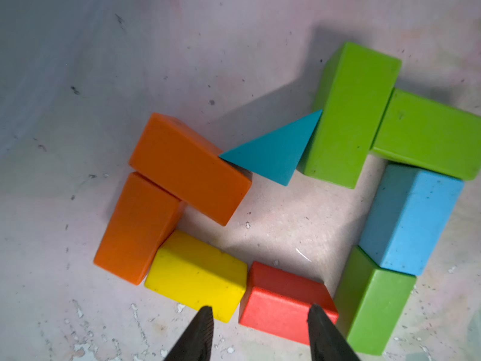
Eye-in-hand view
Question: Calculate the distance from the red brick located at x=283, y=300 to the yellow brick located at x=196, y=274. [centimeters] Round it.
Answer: Roughly 6 cm in a straight line.

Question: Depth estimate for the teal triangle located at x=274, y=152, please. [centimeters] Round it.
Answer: 10 cm or so.

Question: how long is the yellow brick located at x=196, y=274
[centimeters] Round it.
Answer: My estimate is 6 cm.

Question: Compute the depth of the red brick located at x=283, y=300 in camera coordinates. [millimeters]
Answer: I'd say 129 mm.

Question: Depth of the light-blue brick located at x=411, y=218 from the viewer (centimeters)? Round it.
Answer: Depth: 11 cm.

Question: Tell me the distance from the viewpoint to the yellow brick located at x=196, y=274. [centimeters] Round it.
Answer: Maybe 12 cm.

